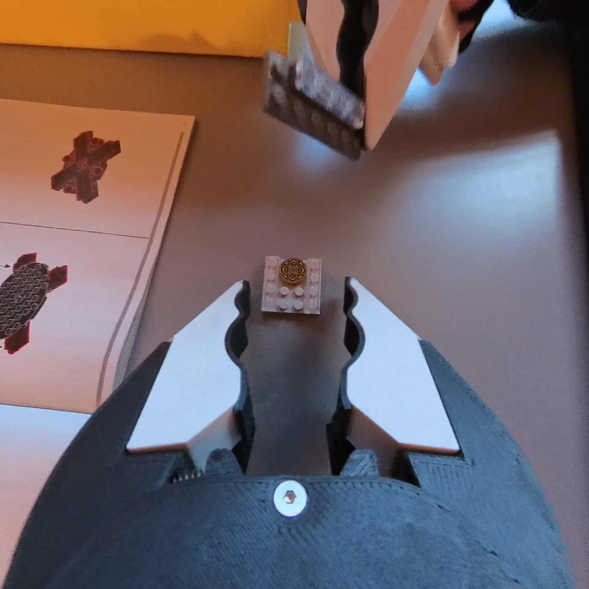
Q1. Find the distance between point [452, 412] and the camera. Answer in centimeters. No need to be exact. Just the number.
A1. 7

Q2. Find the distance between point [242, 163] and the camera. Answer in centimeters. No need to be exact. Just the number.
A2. 19

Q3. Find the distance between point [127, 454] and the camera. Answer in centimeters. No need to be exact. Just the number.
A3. 6

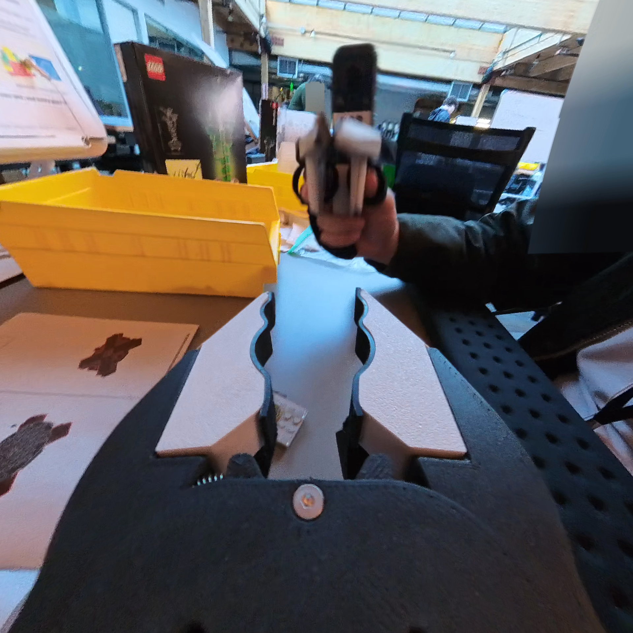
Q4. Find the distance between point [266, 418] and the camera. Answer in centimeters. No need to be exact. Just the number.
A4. 7

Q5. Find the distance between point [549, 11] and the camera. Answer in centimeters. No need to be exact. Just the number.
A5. 403

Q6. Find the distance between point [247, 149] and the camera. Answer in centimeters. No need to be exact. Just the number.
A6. 131

